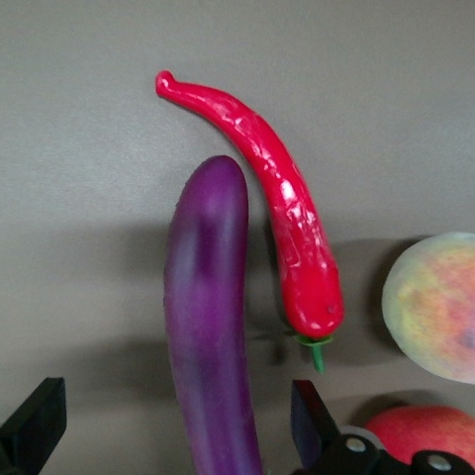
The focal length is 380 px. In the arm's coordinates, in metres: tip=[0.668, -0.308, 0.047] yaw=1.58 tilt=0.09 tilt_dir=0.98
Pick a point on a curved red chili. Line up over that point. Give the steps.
Curved red chili: pixel (310, 276)
Going straight down, the gripper lands at: (179, 372)
Offset right in the picture ~ 0.067 m
Offset up in the picture ~ 0.038 m
Picture right, in the arm's axes = (cos(yaw), sin(yaw)) = (cos(1.58), sin(1.58)) = (-0.009, 1.000)
Picture up, in the arm's axes = (-sin(yaw), cos(yaw)) = (-1.000, -0.009)
Move = offset right * picture right + offset up * picture up = 0.067 * (-0.009, 1.000) + 0.038 * (-1.000, -0.009) = (-0.039, 0.067) m
Target = tip + move = (0.668, -0.308) + (-0.039, 0.067) = (0.629, -0.241) m
Length of the move = sqrt((-0.039)**2 + 0.067**2) = 0.078 m
Lined up before moving (within 0.02 m)? 0.078 >= 0.02, so no
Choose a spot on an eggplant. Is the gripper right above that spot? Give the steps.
Eggplant: pixel (204, 276)
Going straight down, the gripper lands at: (179, 372)
Offset right in the picture ~ 0.011 m
Offset up in the picture ~ 0.046 m
Picture right, in the arm's axes = (cos(yaw), sin(yaw)) = (cos(1.58), sin(1.58)) = (-0.009, 1.000)
Picture up, in the arm's axes = (-sin(yaw), cos(yaw)) = (-1.000, -0.009)
Move = offset right * picture right + offset up * picture up = 0.011 * (-0.009, 1.000) + 0.046 * (-1.000, -0.009) = (-0.046, 0.011) m
Target = tip + move = (0.668, -0.308) + (-0.046, 0.011) = (0.622, -0.297) m
Length of the move = sqrt((-0.046)**2 + 0.011**2) = 0.047 m
Lined up (within 0.02 m)? 0.047 >= 0.02, so no
